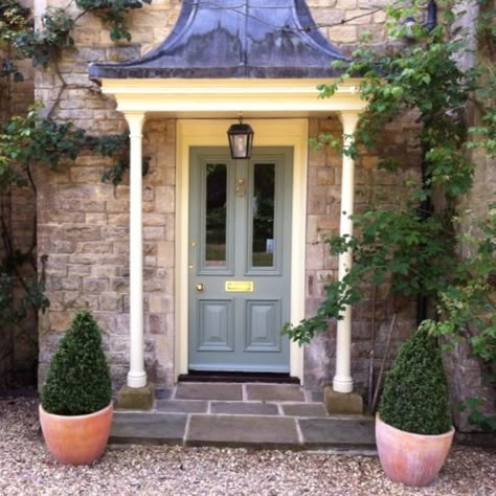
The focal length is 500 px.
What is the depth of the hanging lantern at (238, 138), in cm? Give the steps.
Edge pixels: (240, 121), (240, 159)
True size ≈ 32.0 cm
Size in the image = 159 - 121 = 38 px
Depth = focal length · true size / size in the image = 500 · 32.0 / 38 = 421.1 cm
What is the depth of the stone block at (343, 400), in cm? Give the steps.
Edge pixels: (324, 400), (363, 400)
True size ≈ 31.8 cm
Size in the image = 363 - 324 = 39 px
Depth = focal length · true size / size in the image = 500 · 31.8 / 39 = 407.7 cm
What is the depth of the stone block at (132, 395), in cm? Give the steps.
Edge pixels: (116, 397), (154, 397)
True size ≈ 31.0 cm
Size in the image = 154 - 116 = 38 px
Depth = focal length · true size / size in the image = 500 · 31.0 / 38 = 407.9 cm
